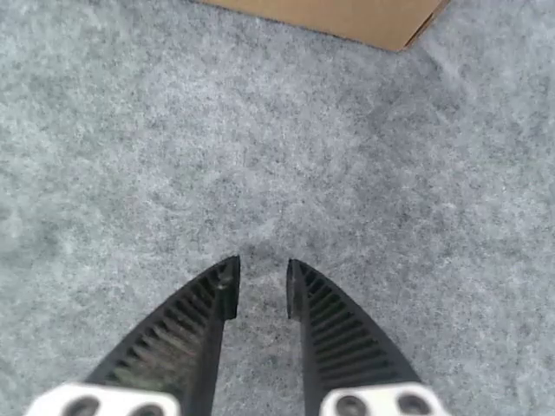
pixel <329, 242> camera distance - 0.145 m
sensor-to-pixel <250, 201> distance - 0.143 m
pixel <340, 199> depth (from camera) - 0.148 m
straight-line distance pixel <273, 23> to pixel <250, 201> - 0.072 m
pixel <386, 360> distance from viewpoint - 0.090 m
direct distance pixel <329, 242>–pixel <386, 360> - 0.060 m
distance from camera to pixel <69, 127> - 0.137 m
